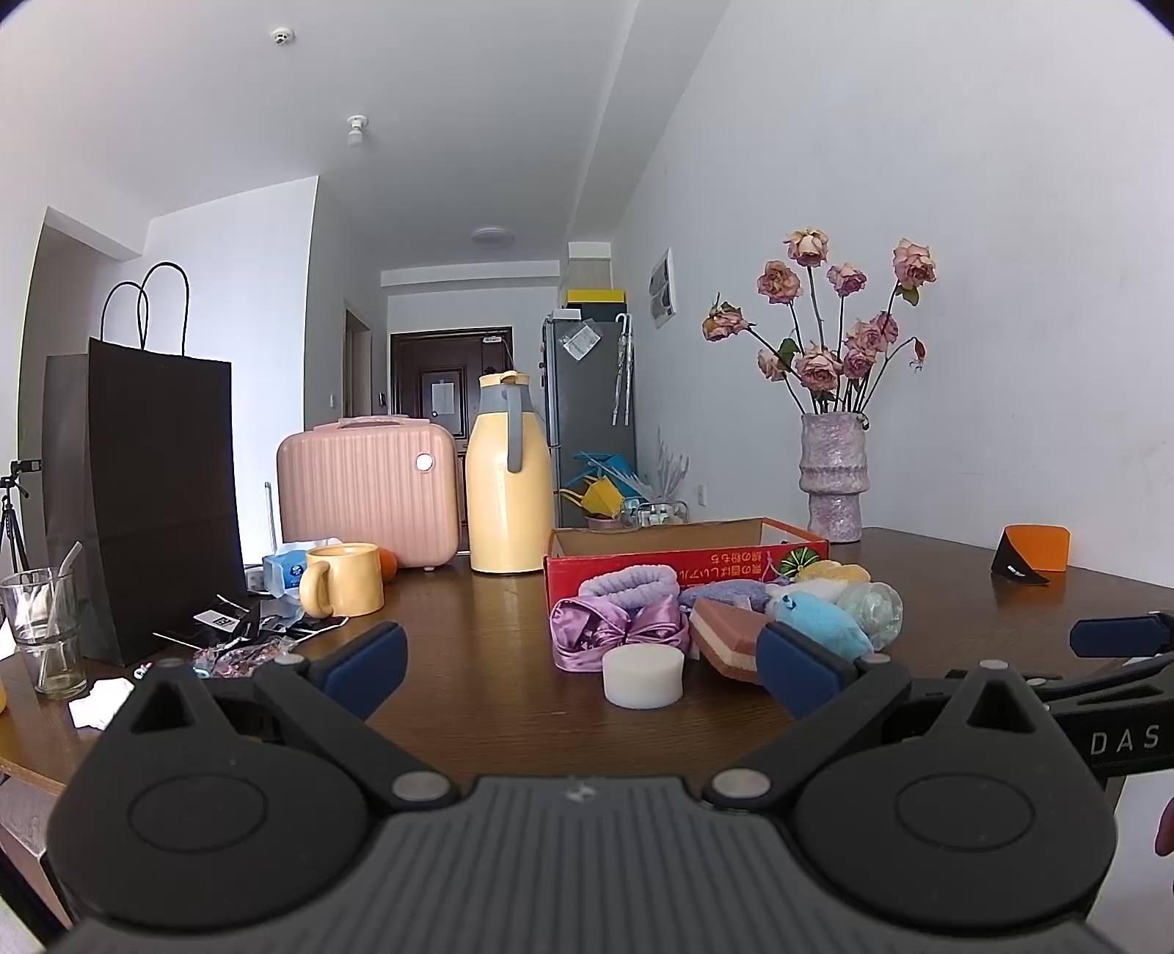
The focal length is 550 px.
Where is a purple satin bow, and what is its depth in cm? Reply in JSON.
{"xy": [588, 627], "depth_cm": 45.8}
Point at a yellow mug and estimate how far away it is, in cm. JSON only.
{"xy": [340, 581], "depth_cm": 59.9}
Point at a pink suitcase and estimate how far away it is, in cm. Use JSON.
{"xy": [356, 478], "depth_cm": 82.4}
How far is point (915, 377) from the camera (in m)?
0.95
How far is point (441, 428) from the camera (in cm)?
85.8
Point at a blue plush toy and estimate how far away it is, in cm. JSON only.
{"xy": [821, 621], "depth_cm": 38.5}
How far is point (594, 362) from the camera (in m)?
3.50
